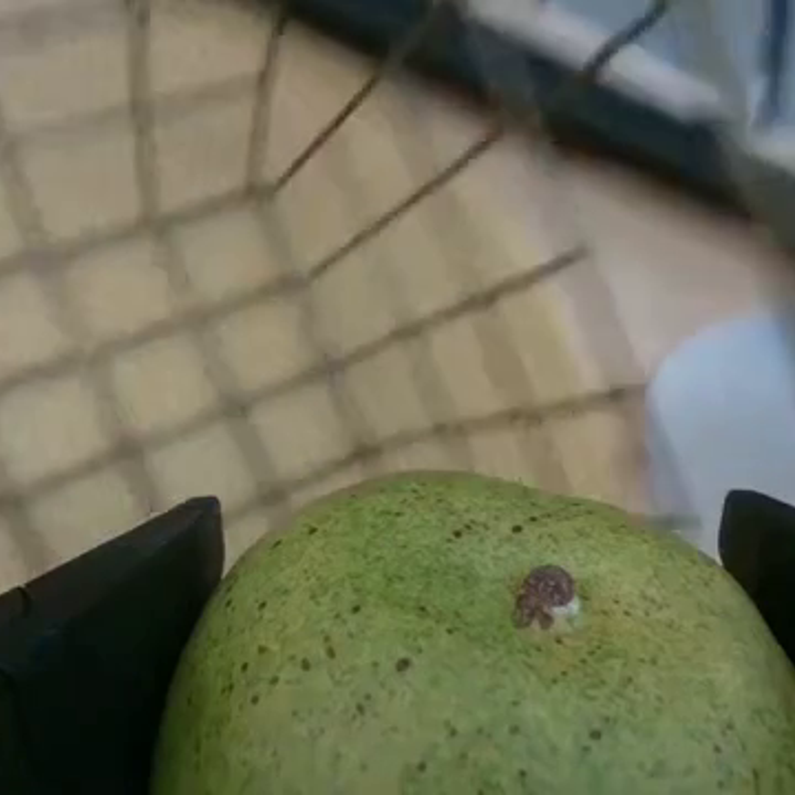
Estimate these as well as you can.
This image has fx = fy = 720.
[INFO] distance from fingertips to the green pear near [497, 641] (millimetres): 42
